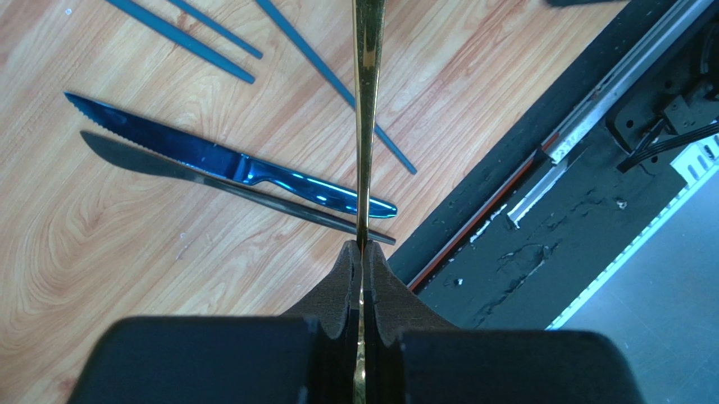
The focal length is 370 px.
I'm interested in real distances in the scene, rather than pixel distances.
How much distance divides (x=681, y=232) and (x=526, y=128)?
17.7cm

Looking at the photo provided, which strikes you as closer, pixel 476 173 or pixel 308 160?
pixel 308 160

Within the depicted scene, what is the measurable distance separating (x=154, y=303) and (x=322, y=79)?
19.6 centimetres

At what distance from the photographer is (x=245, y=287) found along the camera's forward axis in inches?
10.48

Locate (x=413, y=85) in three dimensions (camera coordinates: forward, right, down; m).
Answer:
(0.250, 0.034, -0.083)

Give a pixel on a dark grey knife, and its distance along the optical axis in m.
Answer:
[211,181], 0.239 m

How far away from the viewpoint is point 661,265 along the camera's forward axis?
32.6 centimetres

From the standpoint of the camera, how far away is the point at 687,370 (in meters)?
0.366

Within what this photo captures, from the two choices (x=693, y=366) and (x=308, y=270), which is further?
(x=693, y=366)

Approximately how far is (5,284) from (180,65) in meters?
0.184

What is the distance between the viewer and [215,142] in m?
0.236

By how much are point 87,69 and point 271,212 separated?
137 mm

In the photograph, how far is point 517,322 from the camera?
311mm

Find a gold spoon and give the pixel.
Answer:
[368,126]

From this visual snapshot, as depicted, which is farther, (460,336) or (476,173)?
(476,173)

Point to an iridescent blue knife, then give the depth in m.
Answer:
(228,160), 0.236 m

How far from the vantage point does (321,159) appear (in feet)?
0.825

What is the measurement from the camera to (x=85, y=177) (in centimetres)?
22.7

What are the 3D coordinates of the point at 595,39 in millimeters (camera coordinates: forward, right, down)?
(270, 172, -124)

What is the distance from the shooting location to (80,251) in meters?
0.239
